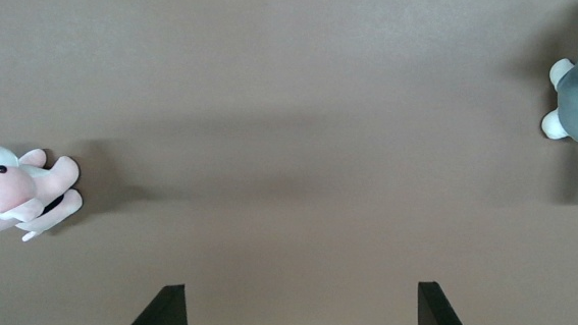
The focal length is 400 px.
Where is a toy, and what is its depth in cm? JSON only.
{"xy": [31, 187], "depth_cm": 51.5}
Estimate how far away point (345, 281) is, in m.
0.638
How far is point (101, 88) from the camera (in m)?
0.593
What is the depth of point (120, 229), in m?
0.642
